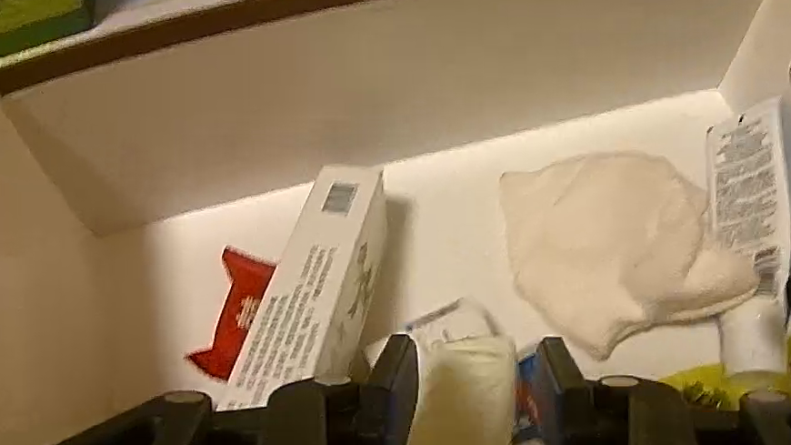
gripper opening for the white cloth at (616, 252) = 8.5 centimetres
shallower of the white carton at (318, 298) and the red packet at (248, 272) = the white carton
